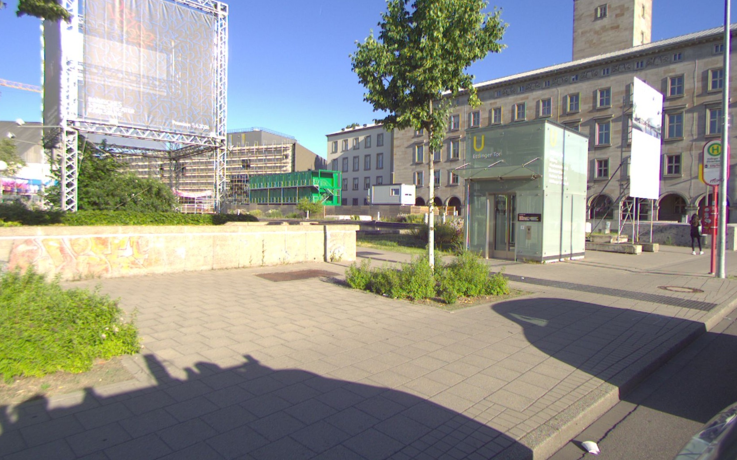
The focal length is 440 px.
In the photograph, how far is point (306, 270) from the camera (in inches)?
378

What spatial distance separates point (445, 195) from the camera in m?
70.7

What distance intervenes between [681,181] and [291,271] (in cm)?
5305

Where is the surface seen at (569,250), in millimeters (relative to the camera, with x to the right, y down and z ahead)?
(6561, 633, 14706)

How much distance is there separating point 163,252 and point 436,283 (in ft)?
17.7

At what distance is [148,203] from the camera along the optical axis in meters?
15.2

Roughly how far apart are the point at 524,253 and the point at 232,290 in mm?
9779

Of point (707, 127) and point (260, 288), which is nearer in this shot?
point (260, 288)

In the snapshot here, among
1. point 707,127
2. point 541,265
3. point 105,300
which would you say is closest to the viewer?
point 105,300

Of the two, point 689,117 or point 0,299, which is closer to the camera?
point 0,299

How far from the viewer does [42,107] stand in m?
16.4

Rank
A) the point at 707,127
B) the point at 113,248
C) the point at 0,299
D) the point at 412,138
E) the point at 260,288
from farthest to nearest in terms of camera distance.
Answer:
the point at 412,138 → the point at 707,127 → the point at 113,248 → the point at 260,288 → the point at 0,299

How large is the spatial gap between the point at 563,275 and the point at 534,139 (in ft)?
15.9

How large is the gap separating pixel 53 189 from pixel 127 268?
8906 mm

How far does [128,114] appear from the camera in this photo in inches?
549

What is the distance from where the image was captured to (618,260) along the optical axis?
14606 mm

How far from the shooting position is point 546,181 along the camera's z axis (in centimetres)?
1342

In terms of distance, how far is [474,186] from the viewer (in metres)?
15.2

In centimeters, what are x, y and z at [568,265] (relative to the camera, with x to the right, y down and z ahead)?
(566, 95, 1274)

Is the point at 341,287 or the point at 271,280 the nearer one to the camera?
the point at 341,287

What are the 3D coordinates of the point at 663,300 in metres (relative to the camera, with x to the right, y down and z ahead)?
(5.02, 1.15, 7.73)

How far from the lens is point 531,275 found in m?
10.2

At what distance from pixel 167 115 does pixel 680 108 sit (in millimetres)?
53322
